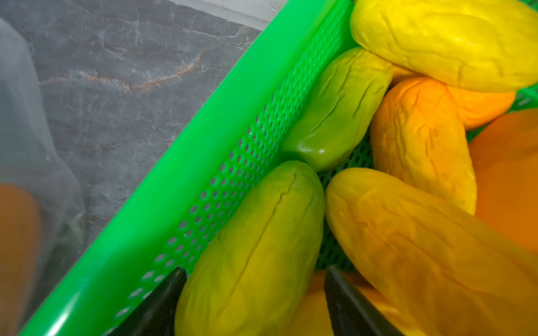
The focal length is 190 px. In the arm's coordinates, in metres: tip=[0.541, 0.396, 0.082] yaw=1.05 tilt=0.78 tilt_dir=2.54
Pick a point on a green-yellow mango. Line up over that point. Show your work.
Green-yellow mango: pixel (256, 233)
Going straight down, the gripper lands at: (260, 276)
Error right in the image: about -0.003 m
Error up in the image: about 0.019 m
Image right, in the arm's axes = (cos(yaw), sin(yaw)) = (cos(1.05), sin(1.05)) = (0.498, 0.867)
Image up, in the arm's axes = (-sin(yaw), cos(yaw)) = (-0.867, 0.498)
Move = error right * image right + error up * image up = -0.003 * (0.498, 0.867) + 0.019 * (-0.867, 0.498) = (-0.018, 0.007) m
New position = tip + move = (0.541, 0.396) + (-0.018, 0.007) = (0.523, 0.403) m
Distance to move = sqrt((-0.018)^2 + 0.007^2) = 0.019 m
Lined up before the move (within 0.02 m)? 0.019 < 0.02, so yes
